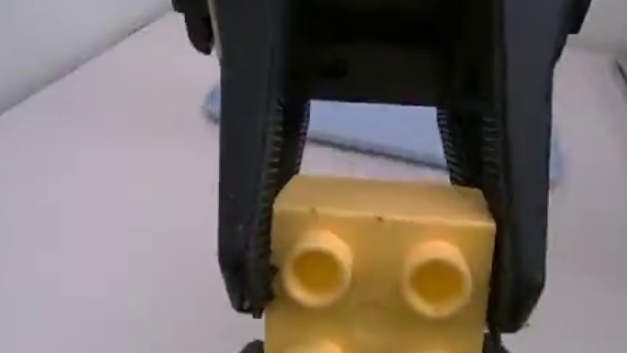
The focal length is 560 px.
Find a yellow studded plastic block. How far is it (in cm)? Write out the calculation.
Pixel: (376, 315)
Edge pixels: (269, 307), (483, 322)
Span in the image = √((483 - 269)² + (322 - 307)²) = 215 px
Actual span ≈ 3.0 cm
Depth = focal length × actual span / span in the image = 560 × 3.0 / 215 = 7.8 cm
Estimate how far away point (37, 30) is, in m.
0.587
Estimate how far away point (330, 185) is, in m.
0.082
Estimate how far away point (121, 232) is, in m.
0.425
